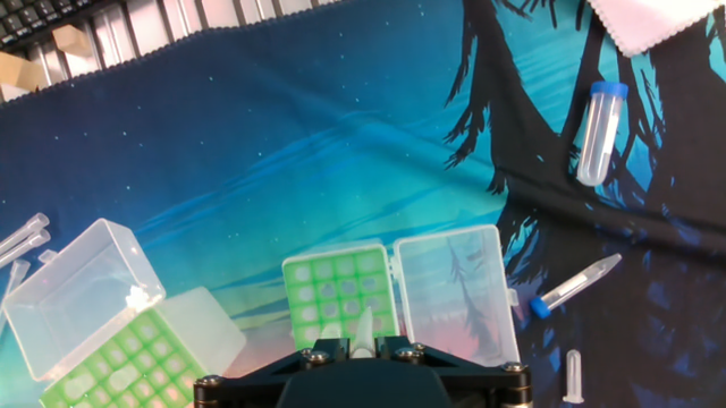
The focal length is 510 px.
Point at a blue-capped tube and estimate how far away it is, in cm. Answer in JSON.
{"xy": [598, 132], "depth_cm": 52.3}
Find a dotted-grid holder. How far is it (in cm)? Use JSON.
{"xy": [336, 297], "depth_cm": 42.2}
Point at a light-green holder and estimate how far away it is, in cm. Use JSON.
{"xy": [119, 364], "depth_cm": 42.7}
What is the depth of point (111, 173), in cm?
56.0
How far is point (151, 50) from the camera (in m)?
0.556
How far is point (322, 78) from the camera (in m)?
0.548
